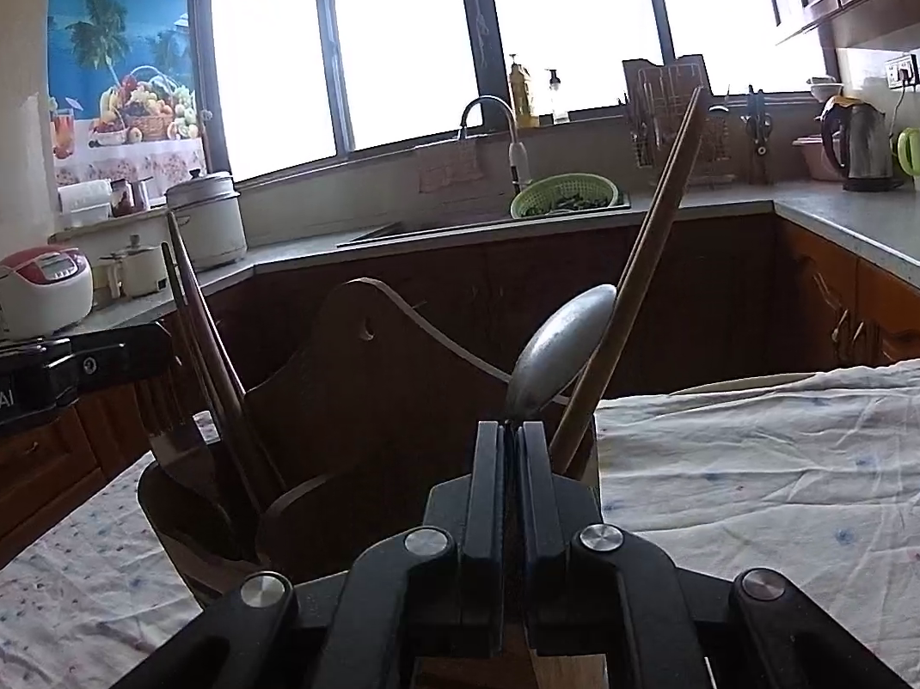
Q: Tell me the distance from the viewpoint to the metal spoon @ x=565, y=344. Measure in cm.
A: The metal spoon @ x=565, y=344 sits about 12.3 centimeters away.
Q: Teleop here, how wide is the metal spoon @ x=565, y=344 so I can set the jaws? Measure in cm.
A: Looks like 1.4 centimeters.
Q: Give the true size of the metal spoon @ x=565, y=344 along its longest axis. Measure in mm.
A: It measures roughly 40 millimeters.
